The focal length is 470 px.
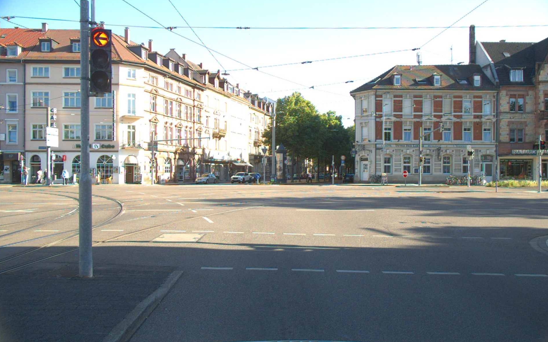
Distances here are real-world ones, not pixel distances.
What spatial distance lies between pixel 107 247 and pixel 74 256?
0.83 metres

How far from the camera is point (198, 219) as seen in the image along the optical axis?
1334 centimetres

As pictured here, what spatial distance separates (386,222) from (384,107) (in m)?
46.7

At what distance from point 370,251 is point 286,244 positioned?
5.42 feet

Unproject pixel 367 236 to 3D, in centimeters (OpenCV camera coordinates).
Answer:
(212, 141, 1057)

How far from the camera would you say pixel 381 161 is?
57735 millimetres

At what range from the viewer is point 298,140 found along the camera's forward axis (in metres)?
70.1

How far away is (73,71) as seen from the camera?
2268 inches

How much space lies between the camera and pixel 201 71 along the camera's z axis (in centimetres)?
7822

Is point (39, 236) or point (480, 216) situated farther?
point (480, 216)

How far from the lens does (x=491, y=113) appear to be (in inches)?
2286

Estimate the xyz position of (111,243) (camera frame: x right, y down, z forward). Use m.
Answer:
(-3.11, 1.32, 8.94)

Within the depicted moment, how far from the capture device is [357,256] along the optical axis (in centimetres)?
815

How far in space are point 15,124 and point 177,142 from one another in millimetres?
20909

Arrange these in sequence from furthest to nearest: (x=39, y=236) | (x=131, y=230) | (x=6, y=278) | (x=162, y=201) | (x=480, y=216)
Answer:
1. (x=162, y=201)
2. (x=480, y=216)
3. (x=131, y=230)
4. (x=39, y=236)
5. (x=6, y=278)

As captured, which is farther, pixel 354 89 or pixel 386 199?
pixel 354 89

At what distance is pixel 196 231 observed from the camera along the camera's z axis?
35.2 ft

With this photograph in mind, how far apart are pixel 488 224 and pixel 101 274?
10.7 meters

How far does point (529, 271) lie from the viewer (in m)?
7.24

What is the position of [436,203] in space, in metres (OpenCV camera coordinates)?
(7.06, 1.34, 20.22)

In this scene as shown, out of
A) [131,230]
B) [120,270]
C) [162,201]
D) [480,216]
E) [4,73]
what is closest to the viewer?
[120,270]

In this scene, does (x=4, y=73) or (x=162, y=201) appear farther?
(x=4, y=73)

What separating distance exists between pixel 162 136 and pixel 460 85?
3946cm
